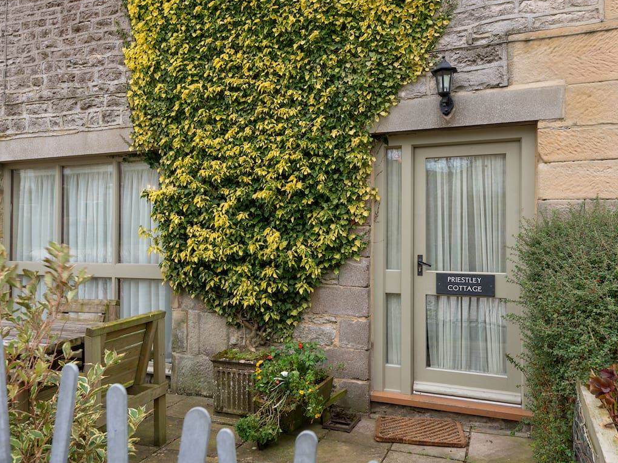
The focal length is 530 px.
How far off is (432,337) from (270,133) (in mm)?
2255

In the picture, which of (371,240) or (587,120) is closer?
(587,120)

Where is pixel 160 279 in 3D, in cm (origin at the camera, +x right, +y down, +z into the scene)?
(-152, 49, 543)

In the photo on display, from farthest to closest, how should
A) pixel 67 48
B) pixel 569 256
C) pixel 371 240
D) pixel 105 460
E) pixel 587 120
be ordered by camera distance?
pixel 67 48 > pixel 371 240 > pixel 587 120 > pixel 569 256 > pixel 105 460

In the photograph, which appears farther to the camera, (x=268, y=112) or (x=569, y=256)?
(x=268, y=112)

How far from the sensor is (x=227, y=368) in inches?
173

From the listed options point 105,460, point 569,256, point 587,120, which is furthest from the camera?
point 587,120

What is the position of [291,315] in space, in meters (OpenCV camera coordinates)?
(-0.16, 0.74, 4.64)

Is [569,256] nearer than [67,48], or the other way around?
[569,256]

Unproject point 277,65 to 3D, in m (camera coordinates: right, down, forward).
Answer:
(-0.27, -1.43, 4.57)

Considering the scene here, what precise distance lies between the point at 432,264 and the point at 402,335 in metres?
0.67

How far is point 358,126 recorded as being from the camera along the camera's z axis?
172 inches

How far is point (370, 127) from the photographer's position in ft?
14.3

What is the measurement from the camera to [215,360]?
14.6ft

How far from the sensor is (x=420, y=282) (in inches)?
176

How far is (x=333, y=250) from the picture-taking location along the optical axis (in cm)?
448

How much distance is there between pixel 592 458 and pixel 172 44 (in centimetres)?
466

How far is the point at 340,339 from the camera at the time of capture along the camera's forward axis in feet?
14.9

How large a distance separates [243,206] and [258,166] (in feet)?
1.31

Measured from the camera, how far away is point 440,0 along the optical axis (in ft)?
13.8

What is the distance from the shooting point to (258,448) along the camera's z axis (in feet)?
12.3

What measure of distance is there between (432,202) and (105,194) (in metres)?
3.46

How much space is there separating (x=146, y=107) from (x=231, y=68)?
968 millimetres
